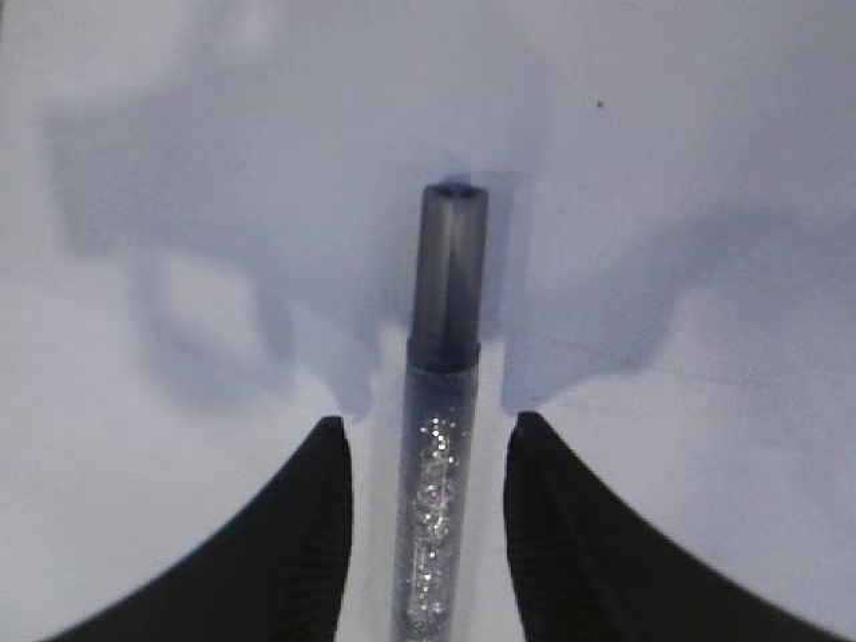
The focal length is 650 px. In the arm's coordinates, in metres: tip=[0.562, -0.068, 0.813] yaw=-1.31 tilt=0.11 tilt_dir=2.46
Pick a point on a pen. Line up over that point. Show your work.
Pen: pixel (442, 456)
Where the gripper would land: (426, 413)
Gap right in the image ~ 0.003 m
Gap up in the image ~ -0.009 m
Image right, in the arm's axes = (cos(yaw), sin(yaw)) = (cos(-1.31), sin(-1.31)) = (0.258, -0.966)
Image up, in the arm's axes = (-sin(yaw), cos(yaw)) = (0.966, 0.258)
Move = gap right * image right + gap up * image up = 0.003 * (0.258, -0.966) + (-0.009) * (0.966, 0.258) = (-0.008, -0.005) m
Target = tip + move = (0.562, -0.068) + (-0.008, -0.005) = (0.554, -0.073) m
Length of the move = sqrt((-0.008)**2 + (-0.005)**2) = 0.009 m
Lined up to begin with (within 0.02 m)? 0.009 < 0.02, so yes
